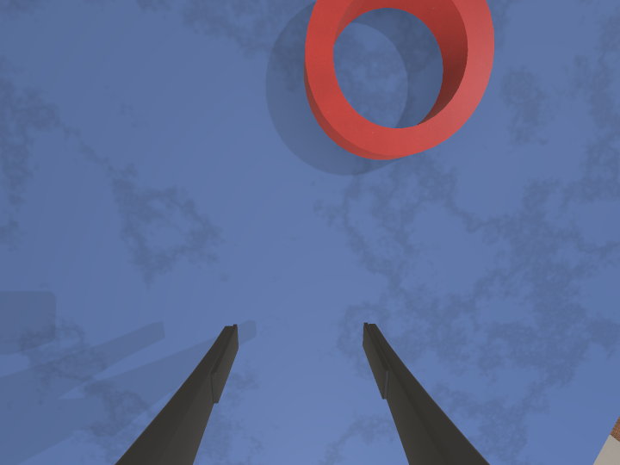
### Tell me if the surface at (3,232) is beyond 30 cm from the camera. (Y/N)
N

